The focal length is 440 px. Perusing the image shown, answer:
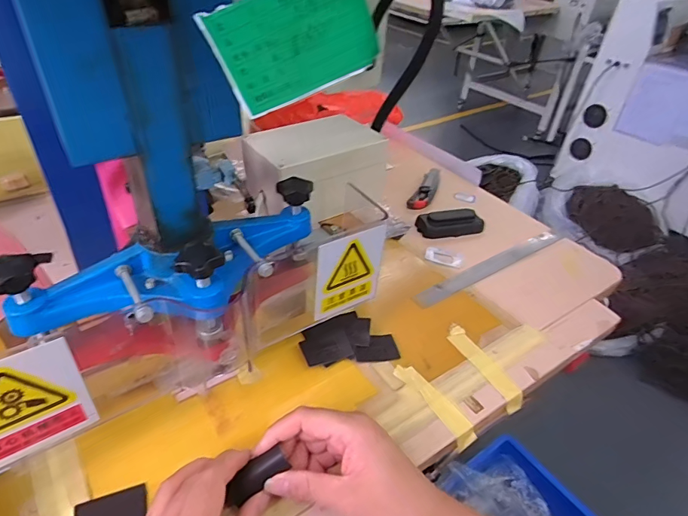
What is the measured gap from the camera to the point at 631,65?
1.921 m

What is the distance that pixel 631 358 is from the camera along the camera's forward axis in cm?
154.7

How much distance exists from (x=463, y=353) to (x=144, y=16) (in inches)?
17.96

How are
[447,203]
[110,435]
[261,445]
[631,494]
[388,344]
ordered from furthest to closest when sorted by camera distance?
[631,494] → [447,203] → [388,344] → [110,435] → [261,445]

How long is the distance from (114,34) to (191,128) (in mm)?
74

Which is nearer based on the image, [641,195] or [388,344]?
[388,344]

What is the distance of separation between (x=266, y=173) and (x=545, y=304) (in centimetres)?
42.3

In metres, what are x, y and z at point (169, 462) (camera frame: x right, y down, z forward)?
(-0.157, 0.184, 0.390)

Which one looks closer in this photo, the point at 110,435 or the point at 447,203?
the point at 110,435

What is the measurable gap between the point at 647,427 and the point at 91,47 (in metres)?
1.749

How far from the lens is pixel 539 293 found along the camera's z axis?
0.619 meters

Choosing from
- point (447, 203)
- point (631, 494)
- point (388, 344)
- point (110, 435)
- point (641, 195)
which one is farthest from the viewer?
point (641, 195)

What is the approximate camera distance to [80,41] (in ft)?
0.817

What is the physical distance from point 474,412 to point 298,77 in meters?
0.379

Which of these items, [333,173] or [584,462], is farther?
[584,462]

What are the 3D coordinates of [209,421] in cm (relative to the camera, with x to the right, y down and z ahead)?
(-13.1, 16.0, 42.5)

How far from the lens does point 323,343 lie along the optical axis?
1.617 ft

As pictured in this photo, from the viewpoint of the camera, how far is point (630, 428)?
1451mm

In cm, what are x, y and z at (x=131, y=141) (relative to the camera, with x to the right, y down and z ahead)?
(-14.4, -7.9, 29.1)

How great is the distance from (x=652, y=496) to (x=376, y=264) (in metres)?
1.535

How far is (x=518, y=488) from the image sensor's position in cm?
104.5

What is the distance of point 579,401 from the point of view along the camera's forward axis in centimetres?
152.3

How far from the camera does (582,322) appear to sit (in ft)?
1.977
